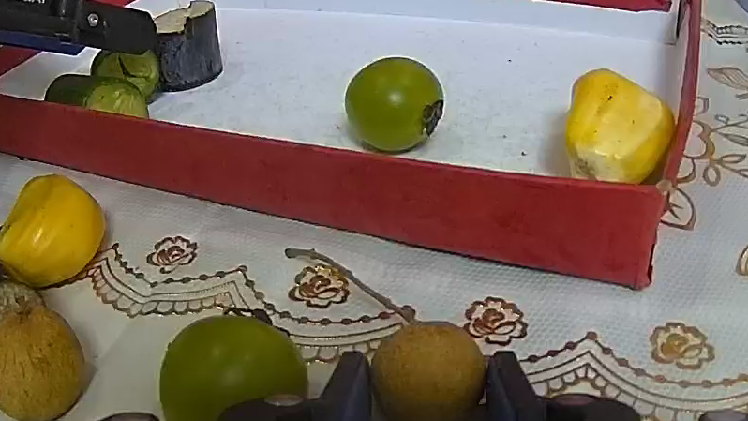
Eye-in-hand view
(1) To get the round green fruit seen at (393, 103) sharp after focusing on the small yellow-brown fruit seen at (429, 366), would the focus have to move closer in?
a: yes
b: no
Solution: b
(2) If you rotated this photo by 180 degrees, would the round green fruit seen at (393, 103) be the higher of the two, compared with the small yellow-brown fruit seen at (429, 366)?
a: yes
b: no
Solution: b
